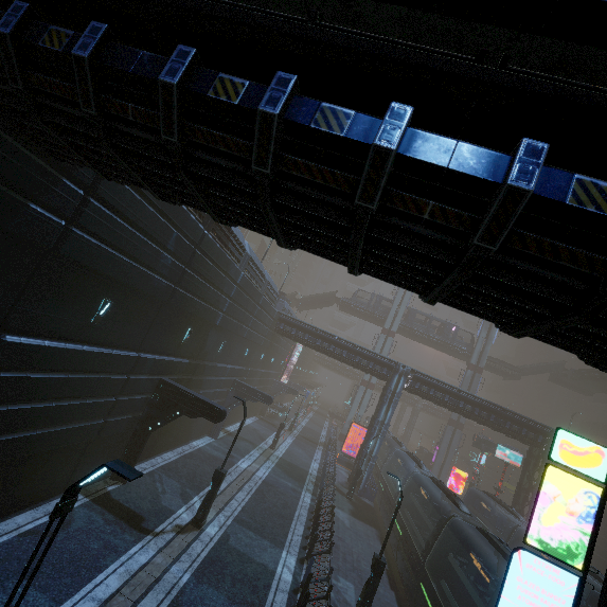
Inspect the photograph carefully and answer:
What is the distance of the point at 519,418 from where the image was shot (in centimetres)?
2970

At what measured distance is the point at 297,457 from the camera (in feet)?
109

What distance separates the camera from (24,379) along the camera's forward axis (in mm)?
9263

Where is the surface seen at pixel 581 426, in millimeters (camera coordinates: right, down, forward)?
(54806, 24263, 68338)

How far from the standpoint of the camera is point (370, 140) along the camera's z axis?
3610mm

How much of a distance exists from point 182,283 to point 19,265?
274 inches

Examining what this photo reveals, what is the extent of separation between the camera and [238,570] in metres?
13.5

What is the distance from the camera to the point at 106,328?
38.7 feet

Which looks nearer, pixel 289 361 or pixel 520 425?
pixel 520 425

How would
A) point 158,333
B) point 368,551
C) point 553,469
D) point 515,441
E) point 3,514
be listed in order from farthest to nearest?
point 515,441 > point 368,551 > point 158,333 > point 3,514 > point 553,469

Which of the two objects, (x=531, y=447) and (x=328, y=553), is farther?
(x=531, y=447)

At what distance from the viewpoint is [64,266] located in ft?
30.4

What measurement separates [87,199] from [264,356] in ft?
89.8

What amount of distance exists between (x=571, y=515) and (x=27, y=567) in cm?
812

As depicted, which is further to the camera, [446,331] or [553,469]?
[446,331]

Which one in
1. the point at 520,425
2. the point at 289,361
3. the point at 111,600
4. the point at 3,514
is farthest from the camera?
the point at 289,361

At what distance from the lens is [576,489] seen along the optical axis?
5096 mm

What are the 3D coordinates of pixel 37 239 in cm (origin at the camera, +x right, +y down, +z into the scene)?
(-643, -154, 805)

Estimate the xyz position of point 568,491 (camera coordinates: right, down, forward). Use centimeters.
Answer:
(390, 276, 510)

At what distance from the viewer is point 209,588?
39.0 ft

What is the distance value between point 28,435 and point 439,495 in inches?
917

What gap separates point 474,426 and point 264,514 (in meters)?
70.6

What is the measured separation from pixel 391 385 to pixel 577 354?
90.3ft
